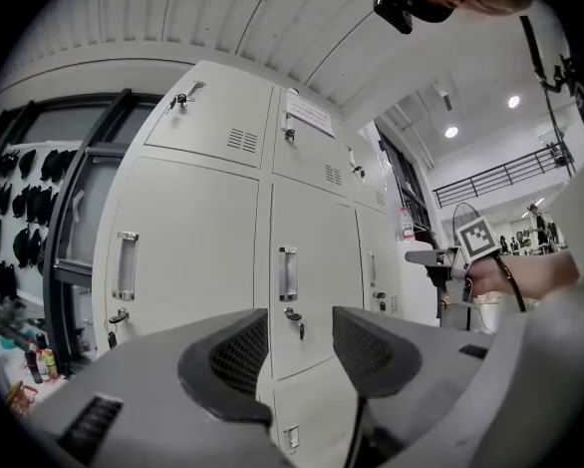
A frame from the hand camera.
Query: I want to know how far the spot at (435,219) is from the spot at (390,151). In millimetres, please.
Result: 2682 millimetres
Query: From this vantage point, how far off is the spot at (396,230)? In millimetres, please.
Result: 735 millimetres
Query: What distance separates the spot at (230,210) from the camera? In millimetres, please.
Result: 278 millimetres
Query: Which of the spot at (374,243) and the spot at (239,106) is the camera farther from?
Result: the spot at (374,243)
Query: What distance is there between the spot at (396,230) and the spot at (230,210)? In millimetres, please.
Result: 837 millimetres
Query: i need the depth for the spot at (390,151)
In millimetres, please.
Result: 3543 millimetres
Query: Distance from camera: which is greater, the spot at (220,108) or the spot at (435,219)?
Result: the spot at (435,219)
